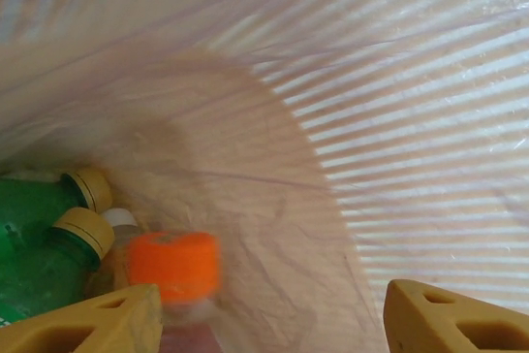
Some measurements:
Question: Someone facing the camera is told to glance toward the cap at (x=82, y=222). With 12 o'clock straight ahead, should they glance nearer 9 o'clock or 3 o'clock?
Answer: 3 o'clock.

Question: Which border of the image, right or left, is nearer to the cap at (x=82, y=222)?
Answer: Left.

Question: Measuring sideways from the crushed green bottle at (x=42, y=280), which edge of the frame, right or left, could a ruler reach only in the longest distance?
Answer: Right.

